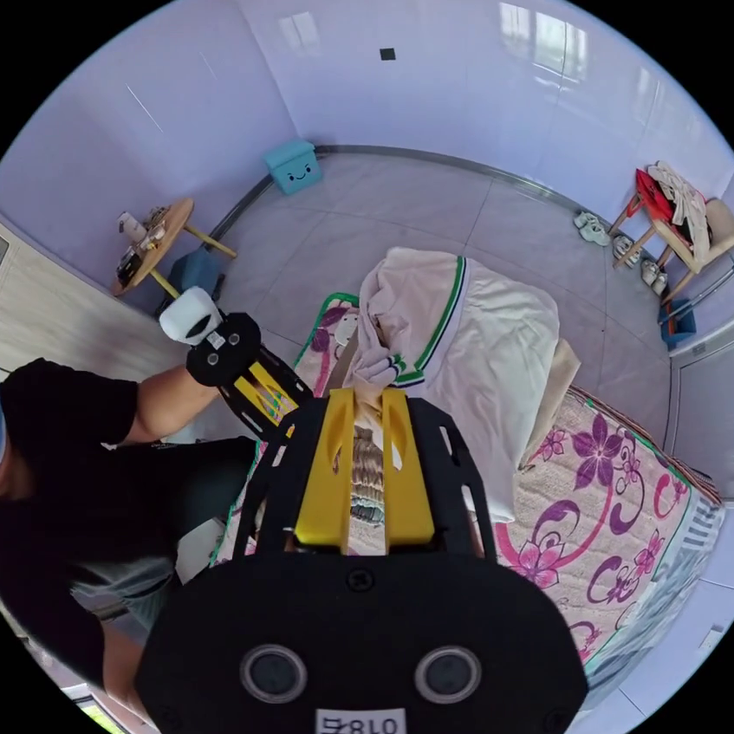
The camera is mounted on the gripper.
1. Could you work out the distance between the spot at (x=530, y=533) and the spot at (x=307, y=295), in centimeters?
approx. 115.0 cm
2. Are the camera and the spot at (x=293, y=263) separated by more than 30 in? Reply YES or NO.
YES
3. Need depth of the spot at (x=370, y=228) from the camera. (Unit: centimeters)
approx. 115.7 cm
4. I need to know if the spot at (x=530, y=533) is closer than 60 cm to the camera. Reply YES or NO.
YES
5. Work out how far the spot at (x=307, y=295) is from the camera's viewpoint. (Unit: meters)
approx. 1.103 m
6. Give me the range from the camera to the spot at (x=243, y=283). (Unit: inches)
approx. 47.9 in
